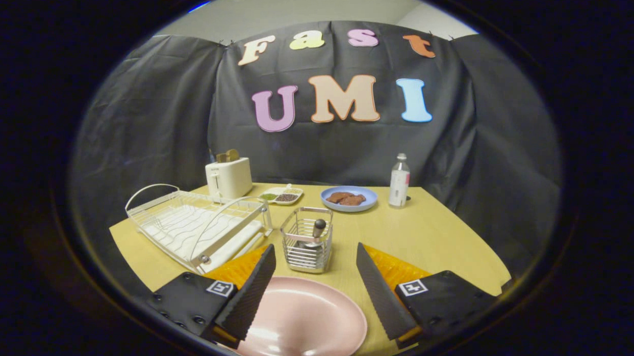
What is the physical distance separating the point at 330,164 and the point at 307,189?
0.220m

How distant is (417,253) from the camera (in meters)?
0.281

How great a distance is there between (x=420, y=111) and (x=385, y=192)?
501 mm

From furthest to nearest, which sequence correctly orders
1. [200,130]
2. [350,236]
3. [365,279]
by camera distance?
[200,130]
[350,236]
[365,279]

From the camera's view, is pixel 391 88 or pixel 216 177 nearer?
pixel 216 177

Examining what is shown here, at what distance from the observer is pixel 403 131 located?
2.290ft

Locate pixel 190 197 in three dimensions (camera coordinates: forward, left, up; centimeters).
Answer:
(46.3, 44.7, -7.4)

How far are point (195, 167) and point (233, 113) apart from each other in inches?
19.55

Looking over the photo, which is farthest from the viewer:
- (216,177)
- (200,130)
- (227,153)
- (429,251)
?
(200,130)

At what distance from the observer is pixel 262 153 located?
936 mm

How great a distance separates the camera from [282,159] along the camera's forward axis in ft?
2.999

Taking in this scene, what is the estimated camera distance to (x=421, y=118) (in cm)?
65.5

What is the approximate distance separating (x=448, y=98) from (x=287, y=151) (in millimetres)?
952

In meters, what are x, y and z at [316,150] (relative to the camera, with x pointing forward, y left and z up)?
(0.849, 0.003, 0.163)

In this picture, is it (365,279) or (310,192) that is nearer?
(365,279)

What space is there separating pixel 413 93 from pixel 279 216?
877 millimetres

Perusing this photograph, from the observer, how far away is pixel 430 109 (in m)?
0.625

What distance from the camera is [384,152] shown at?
75.0 cm

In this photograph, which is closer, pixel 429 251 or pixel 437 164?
pixel 429 251

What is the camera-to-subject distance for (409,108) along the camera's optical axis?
662 millimetres

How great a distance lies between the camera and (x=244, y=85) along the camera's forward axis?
865 millimetres

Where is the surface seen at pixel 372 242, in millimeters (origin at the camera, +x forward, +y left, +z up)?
(347, -128, -172)

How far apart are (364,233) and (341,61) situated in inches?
36.80
